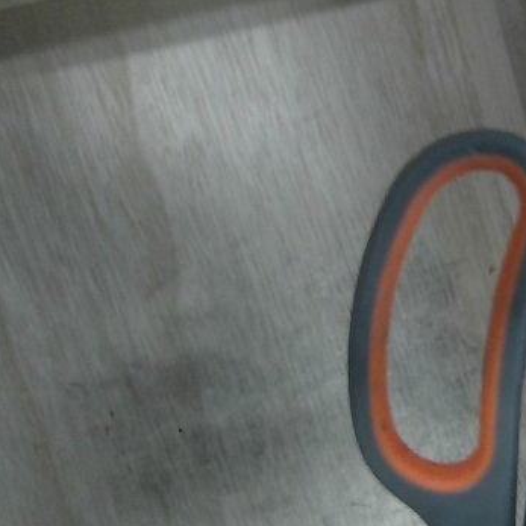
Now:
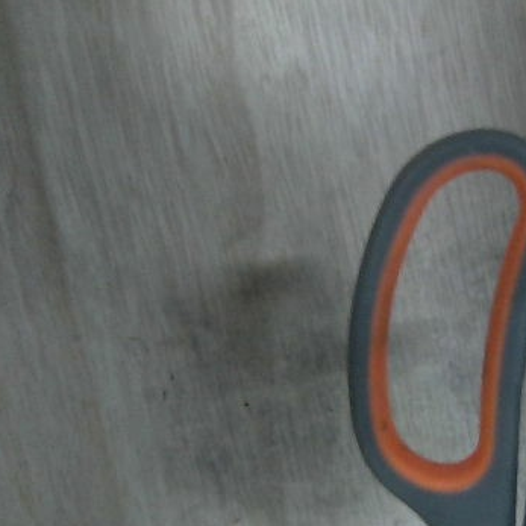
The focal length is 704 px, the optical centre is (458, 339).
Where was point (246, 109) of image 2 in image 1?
[153, 179]
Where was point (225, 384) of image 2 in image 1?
[159, 415]
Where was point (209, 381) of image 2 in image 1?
[145, 413]
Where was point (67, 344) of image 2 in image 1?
[16, 395]
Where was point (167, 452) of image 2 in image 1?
[114, 480]
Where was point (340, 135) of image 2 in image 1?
[236, 192]
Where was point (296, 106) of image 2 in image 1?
[196, 172]
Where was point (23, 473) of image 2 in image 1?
out of view
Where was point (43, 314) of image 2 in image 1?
out of view
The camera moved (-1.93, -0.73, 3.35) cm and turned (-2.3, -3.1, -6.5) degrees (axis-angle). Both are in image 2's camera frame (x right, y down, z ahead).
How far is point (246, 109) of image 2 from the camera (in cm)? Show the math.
Same point in image 1: (153, 179)
Lens distortion: small
With the camera's turn undone = (153, 179) rotated by (2.3, 3.1, 6.5) degrees = (215, 122)
Disparity in x = 215 − 246 = -31 px
Pixels from centre = 215 − 458 = -243 px
Depth = (focal length × move right − pixels from centre × move ahead) ÷ disparity = (704 × (-1.93) − (-243) × 3.35) ÷ (-31) = (-1358.72 − (-814.05)) ÷ (-31) = -544.67 ÷ (-31) = 17.6 cm
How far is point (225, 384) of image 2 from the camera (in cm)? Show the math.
Same point in image 1: (159, 415)
Lens distortion: small
With the camera's turn undone = (159, 415) rotated by (2.3, 3.1, 6.5) degrees = (199, 354)
Disparity in y = 354 − 384 = -30 px
Pixels from centre = 354 − 339 = 15 px
Depth = (focal length × move down − pixels from centre × move ahead) ÷ disparity = (704 × (-0.73) − 15 × 3.35) ÷ (-30) = (-513.92 − 50.25) ÷ (-30) = -564.17 ÷ (-30) = 18.8 cm
